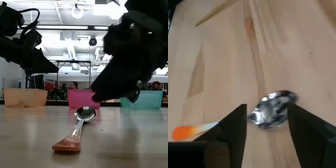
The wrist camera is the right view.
Q1. Gripper pointing at the orange-handled spoon at pixel (x=272, y=112) with under 0.011 m of offset from its axis? Yes or no?
A1. No.

Q2. Looking at this photo, what's the depth of the orange-handled spoon at pixel (x=272, y=112)? Roughly is fine.
A2. 0.15 m.

